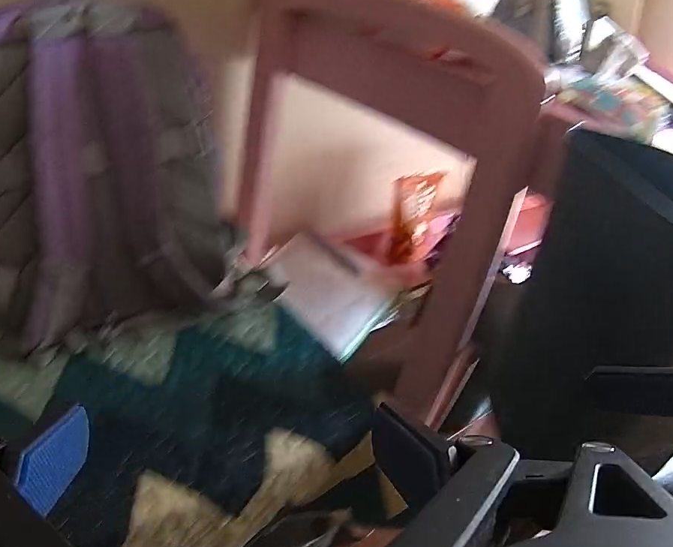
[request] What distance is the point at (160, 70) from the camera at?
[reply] It's about 66 cm away.
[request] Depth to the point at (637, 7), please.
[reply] It's 130 cm away.
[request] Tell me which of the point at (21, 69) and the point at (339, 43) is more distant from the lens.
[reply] I'd go with the point at (339, 43).
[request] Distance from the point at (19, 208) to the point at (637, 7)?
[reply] Estimated: 159 cm.
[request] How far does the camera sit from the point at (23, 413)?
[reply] I'd say 52 cm.
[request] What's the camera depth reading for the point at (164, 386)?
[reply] Roughly 60 cm from the viewpoint.
